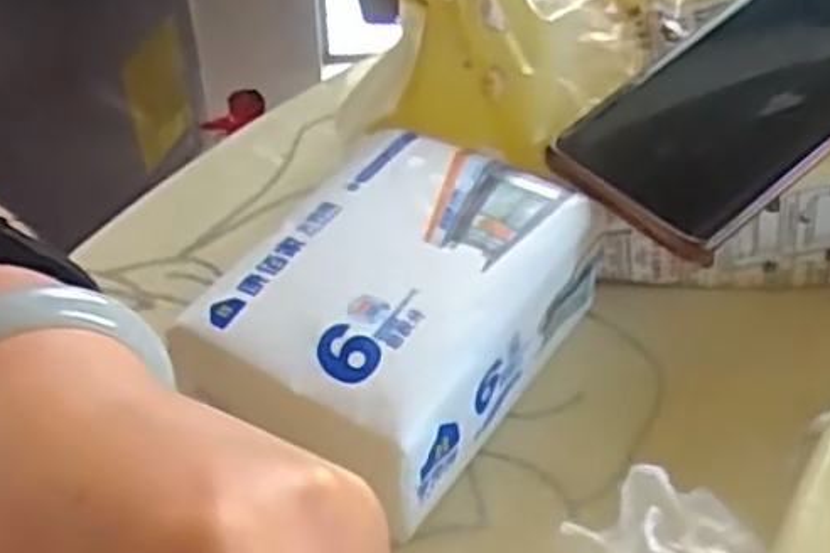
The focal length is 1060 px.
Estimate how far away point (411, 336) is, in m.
0.333
